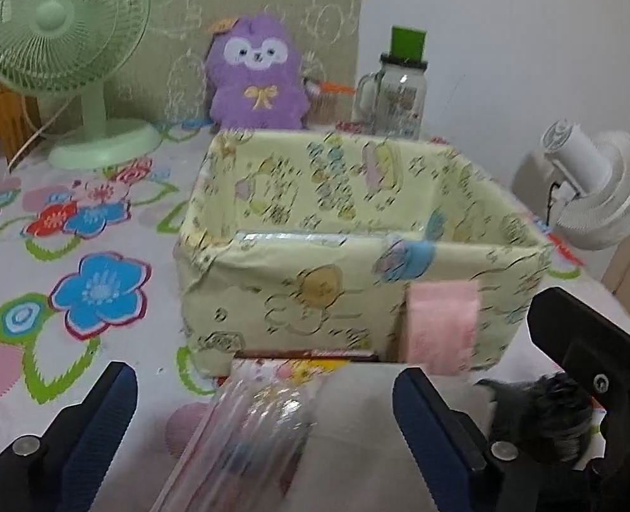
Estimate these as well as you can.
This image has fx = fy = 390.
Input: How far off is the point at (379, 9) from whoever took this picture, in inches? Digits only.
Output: 21.9
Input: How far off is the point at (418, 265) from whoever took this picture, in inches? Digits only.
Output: 6.8
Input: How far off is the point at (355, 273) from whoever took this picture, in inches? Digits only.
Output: 6.6
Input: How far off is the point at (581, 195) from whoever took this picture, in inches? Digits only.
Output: 26.4
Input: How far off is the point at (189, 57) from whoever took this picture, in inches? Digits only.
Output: 21.2
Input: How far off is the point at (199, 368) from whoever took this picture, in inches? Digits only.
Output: 8.1
